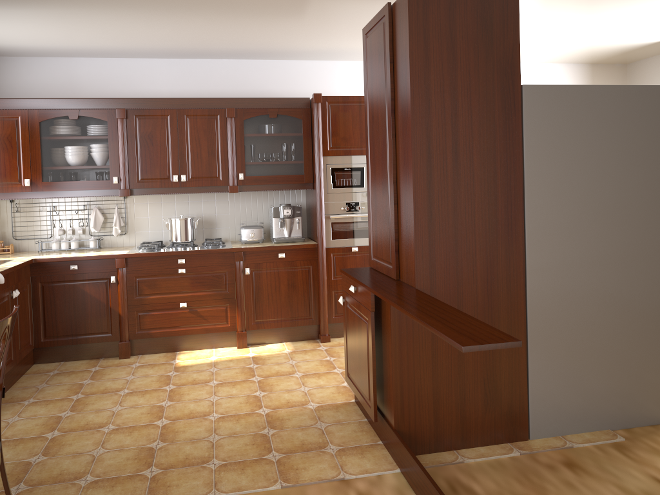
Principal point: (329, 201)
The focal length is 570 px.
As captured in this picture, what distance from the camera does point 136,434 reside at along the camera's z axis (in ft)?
9.96

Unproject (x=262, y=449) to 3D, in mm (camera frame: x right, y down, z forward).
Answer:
(-332, 1222, 2812)

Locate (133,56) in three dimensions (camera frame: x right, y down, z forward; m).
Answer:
(-1.68, -1.24, 4.87)

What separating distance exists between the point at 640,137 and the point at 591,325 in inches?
38.9

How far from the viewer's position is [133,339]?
4.47 metres

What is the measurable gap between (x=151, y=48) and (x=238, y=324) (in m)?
2.34

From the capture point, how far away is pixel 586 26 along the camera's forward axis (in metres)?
4.36

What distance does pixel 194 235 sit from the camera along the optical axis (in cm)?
477

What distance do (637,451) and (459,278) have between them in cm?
117

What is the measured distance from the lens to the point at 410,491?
241 cm

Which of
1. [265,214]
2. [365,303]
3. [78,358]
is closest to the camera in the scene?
[365,303]

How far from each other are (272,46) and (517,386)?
10.5ft

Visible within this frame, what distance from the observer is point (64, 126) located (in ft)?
14.5

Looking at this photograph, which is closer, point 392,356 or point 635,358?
point 392,356

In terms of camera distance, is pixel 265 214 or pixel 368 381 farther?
pixel 265 214

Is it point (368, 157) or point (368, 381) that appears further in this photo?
point (368, 157)

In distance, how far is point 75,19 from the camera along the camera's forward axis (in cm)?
378

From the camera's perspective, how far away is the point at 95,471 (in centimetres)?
265

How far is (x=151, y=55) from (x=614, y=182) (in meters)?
3.75

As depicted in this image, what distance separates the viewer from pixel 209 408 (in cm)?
336

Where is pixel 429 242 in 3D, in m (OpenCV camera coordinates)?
(0.47, 0.19, 2.68)

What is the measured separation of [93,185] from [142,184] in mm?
372

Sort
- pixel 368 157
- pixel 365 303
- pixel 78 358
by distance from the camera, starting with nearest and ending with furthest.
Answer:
pixel 365 303
pixel 368 157
pixel 78 358
